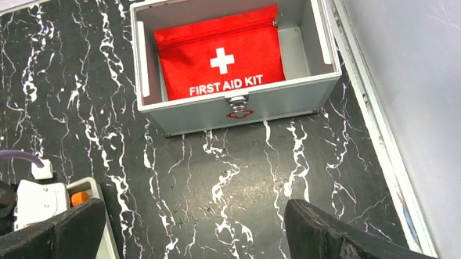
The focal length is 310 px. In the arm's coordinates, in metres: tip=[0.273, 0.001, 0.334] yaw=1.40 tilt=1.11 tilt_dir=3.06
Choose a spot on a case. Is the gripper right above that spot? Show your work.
Case: pixel (166, 2)
Spot straight below the gripper: (237, 228)
Offset right in the image ≈ -0.081 m
Offset up in the image ≈ 0.301 m
Image right, in the arm's axes = (cos(yaw), sin(yaw)) = (cos(1.40), sin(1.40)) = (0.170, 0.985)
Image up, in the arm's axes = (-sin(yaw), cos(yaw)) = (-0.985, 0.170)
Move = offset right * image right + offset up * image up = -0.081 * (0.170, 0.985) + 0.301 * (-0.985, 0.170) = (-0.310, -0.029) m
New position = tip + move = (0.273, 0.001) + (-0.310, -0.029) = (-0.037, -0.028) m
Distance to move = sqrt((-0.310)^2 + (-0.029)^2) = 0.311 m
Lined up (within 0.02 m)? 0.311 >= 0.02, so no
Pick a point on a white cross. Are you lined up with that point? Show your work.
White cross: pixel (223, 60)
Spot straight below the gripper: (237, 228)
Offset right in the image ≈ -0.010 m
Offset up in the image ≈ 0.245 m
Image right, in the arm's axes = (cos(yaw), sin(yaw)) = (cos(1.40), sin(1.40)) = (0.170, 0.985)
Image up, in the arm's axes = (-sin(yaw), cos(yaw)) = (-0.985, 0.170)
Move = offset right * image right + offset up * image up = -0.010 * (0.170, 0.985) + 0.245 * (-0.985, 0.170) = (-0.243, 0.032) m
New position = tip + move = (0.273, 0.001) + (-0.243, 0.032) = (0.030, 0.033) m
Distance to move = sqrt((-0.243)^2 + 0.032^2) = 0.245 m
Lined up (within 0.02 m)? 0.245 >= 0.02, so no
